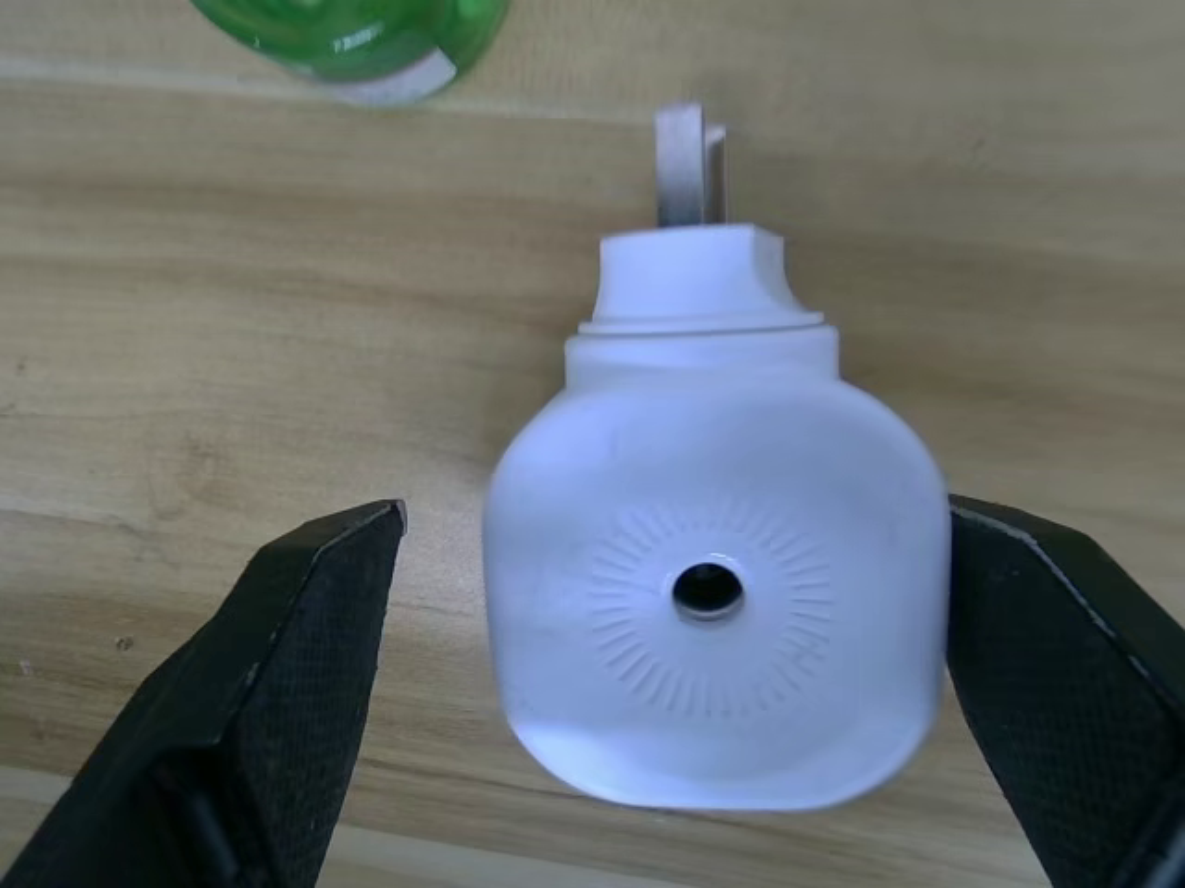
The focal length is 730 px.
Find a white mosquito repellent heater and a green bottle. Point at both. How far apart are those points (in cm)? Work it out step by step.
White mosquito repellent heater: pixel (717, 526), depth ≈ 8.0 cm
Green bottle: pixel (376, 50), depth ≈ 9.1 cm
Difference in the image plane ≈ 7.3 cm
Depth difference = 9.1 - 8.0 = 1.1 cm
Straight-line distance = sqrt(difference in the image plane^2 + depth difference^2) = sqrt(7.3^2 + 1.1^2) = 7.4 cm
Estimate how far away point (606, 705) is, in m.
0.086
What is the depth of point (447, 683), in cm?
13.1
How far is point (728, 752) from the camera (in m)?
0.085
